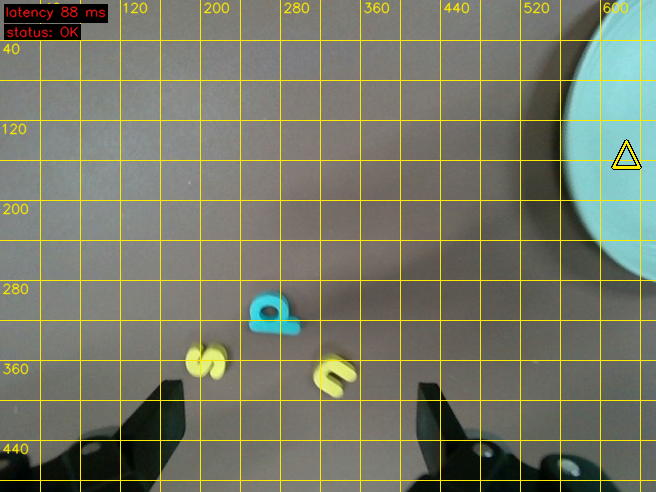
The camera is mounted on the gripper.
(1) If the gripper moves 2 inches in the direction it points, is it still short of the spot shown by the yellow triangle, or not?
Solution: Yes
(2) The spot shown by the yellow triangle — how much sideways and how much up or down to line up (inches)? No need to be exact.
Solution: 8 inches right; 4 inches up
